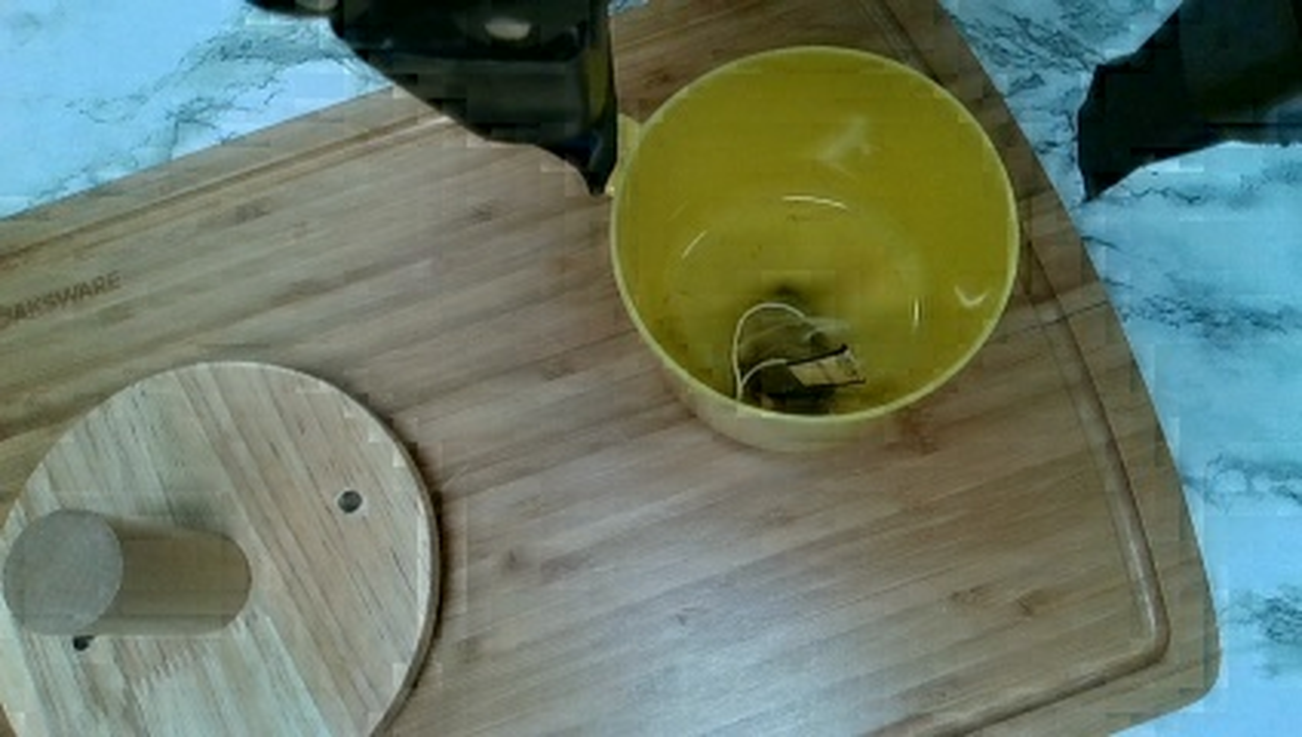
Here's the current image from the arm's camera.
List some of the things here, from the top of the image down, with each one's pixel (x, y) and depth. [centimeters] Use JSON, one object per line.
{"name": "yellow plastic cup", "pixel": [852, 182], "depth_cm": 31.0}
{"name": "tea bag", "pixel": [790, 360], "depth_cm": 30.9}
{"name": "round wooden lid", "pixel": [333, 517], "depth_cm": 29.6}
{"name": "wooden cutting board", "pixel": [1014, 551], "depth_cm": 30.4}

